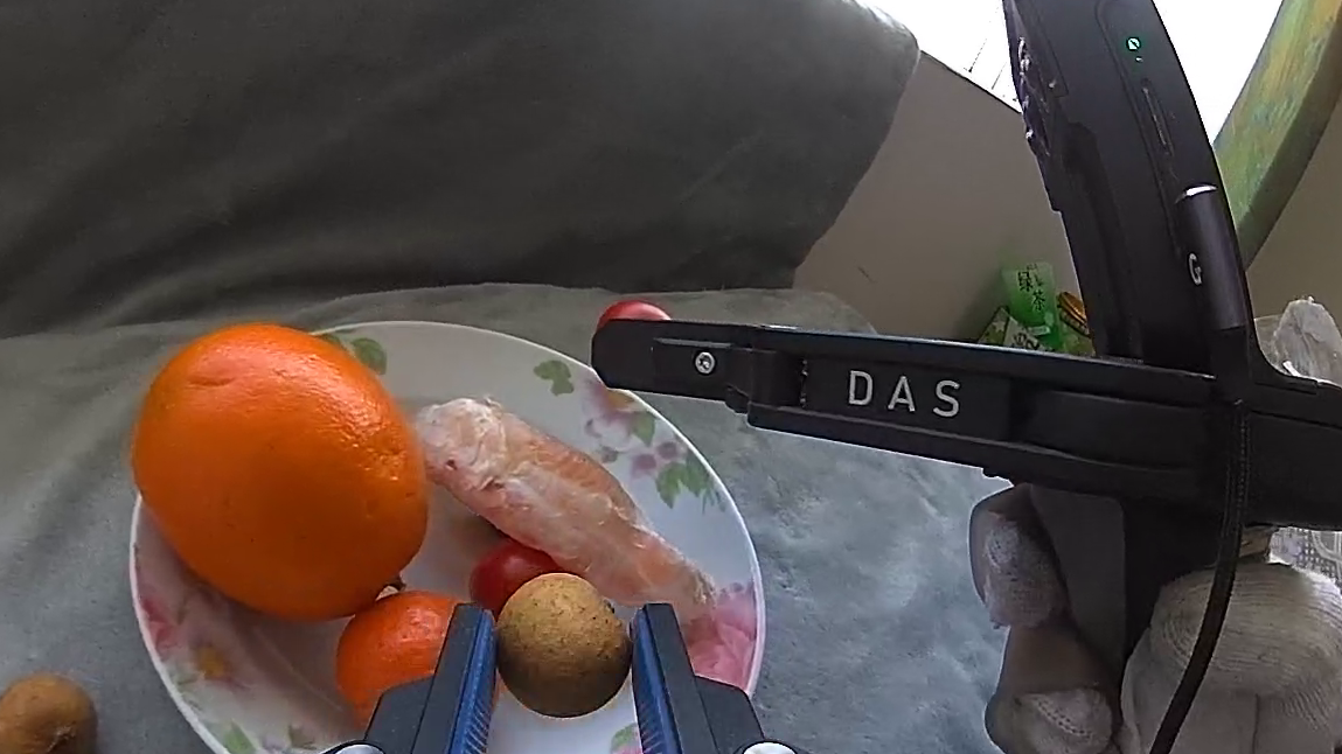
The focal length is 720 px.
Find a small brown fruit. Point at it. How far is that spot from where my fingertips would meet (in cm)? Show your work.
Where the fingertips would meet: pixel (562, 628), depth ≈ 13.1 cm
Small brown fruit: pixel (562, 642), depth ≈ 12.1 cm
Forward = object depth - fingertip depth = 12.1 - 13.1 = -1.0 cm
Right of the fingertips ≈ 0.0 cm
Down from the fingertips ≈ 0.0 cm
Straight-line distance = √(forward² + right² + down²) = √((-1.0)² + 0.0² + 0.0²) = 1.0 cm
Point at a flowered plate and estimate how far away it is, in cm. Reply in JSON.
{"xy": [250, 678], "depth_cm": 15.3}
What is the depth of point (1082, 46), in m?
0.088
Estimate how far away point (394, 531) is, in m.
0.157
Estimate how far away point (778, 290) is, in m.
0.439
